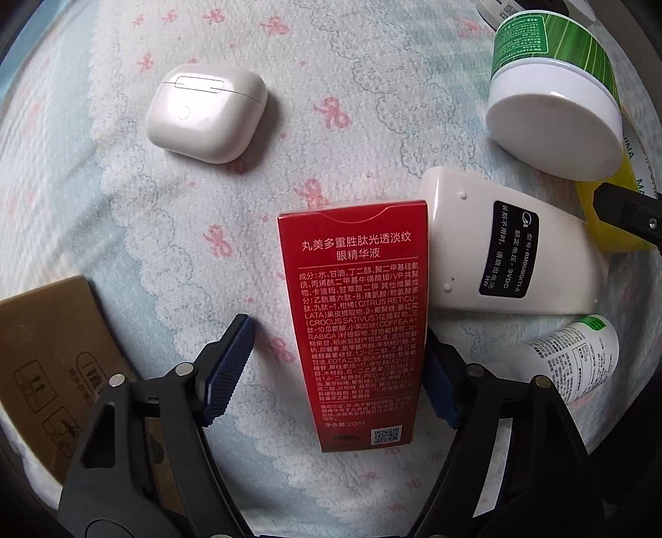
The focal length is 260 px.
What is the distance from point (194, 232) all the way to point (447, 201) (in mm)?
121

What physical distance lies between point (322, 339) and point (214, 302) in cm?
6.4

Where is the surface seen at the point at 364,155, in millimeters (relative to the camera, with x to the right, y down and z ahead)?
(16, -49, 107)

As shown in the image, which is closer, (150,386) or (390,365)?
(150,386)

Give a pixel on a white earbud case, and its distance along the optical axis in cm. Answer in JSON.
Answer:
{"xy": [206, 113], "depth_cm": 8.0}

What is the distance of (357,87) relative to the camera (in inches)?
3.98

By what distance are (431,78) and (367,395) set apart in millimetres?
155

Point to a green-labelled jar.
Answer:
(555, 95)

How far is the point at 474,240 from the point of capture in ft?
0.32

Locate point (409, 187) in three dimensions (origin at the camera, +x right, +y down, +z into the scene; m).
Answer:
(0.037, -0.035, 0.109)

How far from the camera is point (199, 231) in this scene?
0.12 m

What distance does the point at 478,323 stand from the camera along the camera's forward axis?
0.12 metres

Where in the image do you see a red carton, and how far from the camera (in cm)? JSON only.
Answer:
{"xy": [355, 314], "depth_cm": 9.1}

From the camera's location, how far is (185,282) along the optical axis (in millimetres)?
122

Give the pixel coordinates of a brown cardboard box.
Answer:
[54, 364]

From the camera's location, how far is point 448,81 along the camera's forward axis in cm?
9.5

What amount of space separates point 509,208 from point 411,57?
0.295 ft

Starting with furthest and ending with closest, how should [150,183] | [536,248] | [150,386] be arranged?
[150,183] → [536,248] → [150,386]

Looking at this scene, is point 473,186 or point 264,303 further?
point 264,303

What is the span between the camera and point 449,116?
0.10m

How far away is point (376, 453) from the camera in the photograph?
0.456 ft
